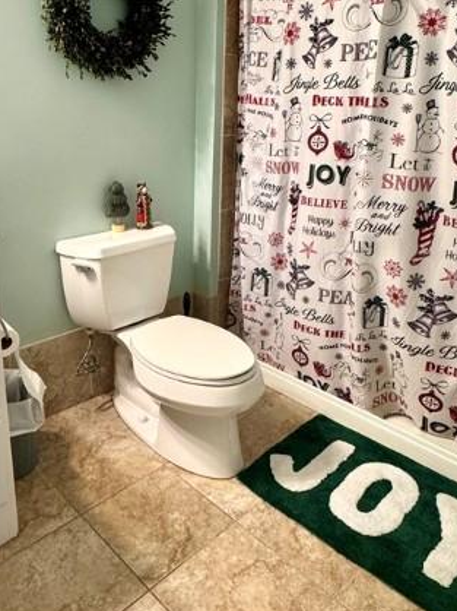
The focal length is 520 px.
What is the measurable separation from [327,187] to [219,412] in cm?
87

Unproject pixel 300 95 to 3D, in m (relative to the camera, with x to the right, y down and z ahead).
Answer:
(0.26, -0.77, 1.83)

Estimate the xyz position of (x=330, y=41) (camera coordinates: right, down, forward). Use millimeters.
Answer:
(349, -904, 1702)

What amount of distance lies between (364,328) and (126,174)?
105 cm

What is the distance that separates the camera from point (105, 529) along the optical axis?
1.58m

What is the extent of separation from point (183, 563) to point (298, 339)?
3.11ft

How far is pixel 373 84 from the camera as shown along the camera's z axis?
5.37ft

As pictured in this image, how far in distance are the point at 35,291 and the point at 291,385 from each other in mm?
1098

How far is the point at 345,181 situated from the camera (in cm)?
182

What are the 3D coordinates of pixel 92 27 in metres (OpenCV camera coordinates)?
(-0.45, -0.92, 1.58)

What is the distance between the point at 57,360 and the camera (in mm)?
1960

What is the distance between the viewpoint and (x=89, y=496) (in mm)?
1691

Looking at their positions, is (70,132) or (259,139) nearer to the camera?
(70,132)

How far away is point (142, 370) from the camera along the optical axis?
1706 millimetres

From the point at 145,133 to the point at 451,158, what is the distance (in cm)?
108

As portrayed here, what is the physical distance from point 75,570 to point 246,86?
173cm

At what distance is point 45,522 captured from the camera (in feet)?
5.19

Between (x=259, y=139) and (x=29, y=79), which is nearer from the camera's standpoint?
(x=29, y=79)

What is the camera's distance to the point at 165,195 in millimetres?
2106

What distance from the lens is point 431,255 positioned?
1730 millimetres

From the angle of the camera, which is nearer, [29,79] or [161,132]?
[29,79]
